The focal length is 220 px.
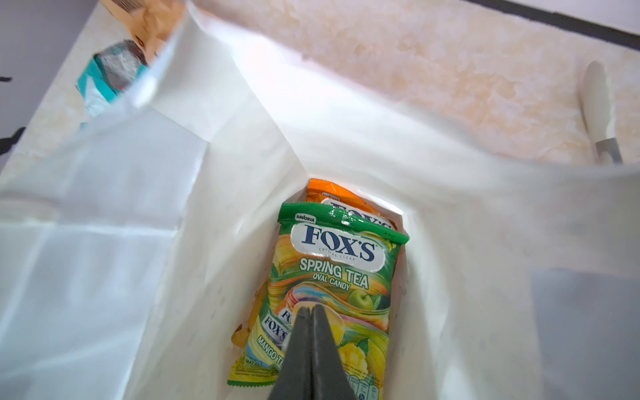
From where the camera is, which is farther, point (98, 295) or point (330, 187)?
point (330, 187)

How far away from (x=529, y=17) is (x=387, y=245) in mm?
377

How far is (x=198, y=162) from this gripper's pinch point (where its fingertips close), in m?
0.07

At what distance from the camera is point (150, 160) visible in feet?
0.24

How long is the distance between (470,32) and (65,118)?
25.74 inches

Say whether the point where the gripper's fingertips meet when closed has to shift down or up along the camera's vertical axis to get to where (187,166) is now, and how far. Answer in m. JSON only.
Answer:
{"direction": "up", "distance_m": 0.059}

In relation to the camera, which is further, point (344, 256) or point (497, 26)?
point (497, 26)

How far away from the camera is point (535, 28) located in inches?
12.11

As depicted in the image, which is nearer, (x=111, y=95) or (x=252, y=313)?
(x=252, y=313)

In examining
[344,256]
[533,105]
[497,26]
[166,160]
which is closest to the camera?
[166,160]

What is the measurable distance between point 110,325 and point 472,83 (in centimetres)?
41.2

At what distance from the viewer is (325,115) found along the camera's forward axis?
0.282 feet

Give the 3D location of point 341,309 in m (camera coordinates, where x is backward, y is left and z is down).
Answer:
(-0.205, -0.028, 0.102)

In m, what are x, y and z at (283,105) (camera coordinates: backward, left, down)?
(-0.089, 0.011, -0.031)

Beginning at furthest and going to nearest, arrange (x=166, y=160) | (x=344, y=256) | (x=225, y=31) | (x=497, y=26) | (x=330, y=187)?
(x=497, y=26), (x=330, y=187), (x=344, y=256), (x=166, y=160), (x=225, y=31)

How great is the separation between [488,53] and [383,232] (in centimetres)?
28.6

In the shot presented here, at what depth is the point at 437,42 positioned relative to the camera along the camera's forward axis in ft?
1.05

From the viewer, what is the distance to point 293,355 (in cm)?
6.6

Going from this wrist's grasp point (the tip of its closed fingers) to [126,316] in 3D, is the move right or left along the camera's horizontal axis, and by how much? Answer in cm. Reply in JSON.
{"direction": "left", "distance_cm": 6.6}

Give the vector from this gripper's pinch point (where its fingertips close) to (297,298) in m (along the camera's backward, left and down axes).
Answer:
(-0.111, 0.011, 0.043)

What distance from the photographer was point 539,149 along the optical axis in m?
0.28

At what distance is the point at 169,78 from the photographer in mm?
60

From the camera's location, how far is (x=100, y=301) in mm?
73

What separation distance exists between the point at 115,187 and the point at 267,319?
179mm

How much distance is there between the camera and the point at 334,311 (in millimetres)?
205

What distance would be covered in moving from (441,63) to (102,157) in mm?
385

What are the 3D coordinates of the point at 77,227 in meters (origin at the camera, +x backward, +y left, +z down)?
(-0.063, 0.066, 0.010)
